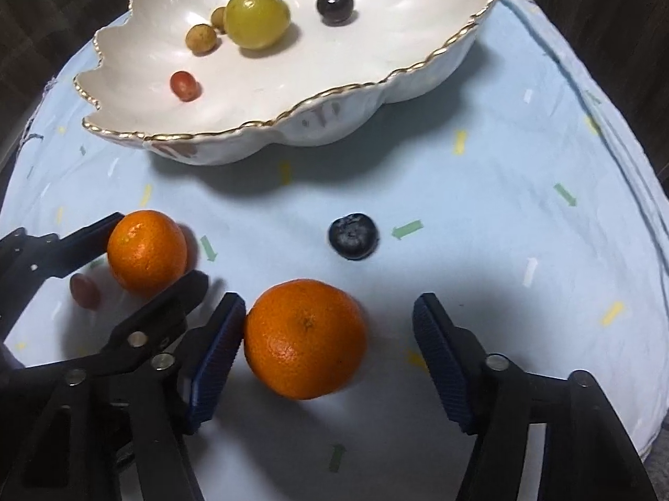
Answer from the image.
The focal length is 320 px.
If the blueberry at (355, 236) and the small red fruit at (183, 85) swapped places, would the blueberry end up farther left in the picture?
yes
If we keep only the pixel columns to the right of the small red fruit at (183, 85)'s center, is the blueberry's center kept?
yes
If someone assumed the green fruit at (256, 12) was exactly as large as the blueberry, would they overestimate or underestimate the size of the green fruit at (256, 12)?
underestimate
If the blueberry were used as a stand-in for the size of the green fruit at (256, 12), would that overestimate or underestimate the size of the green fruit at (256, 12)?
underestimate
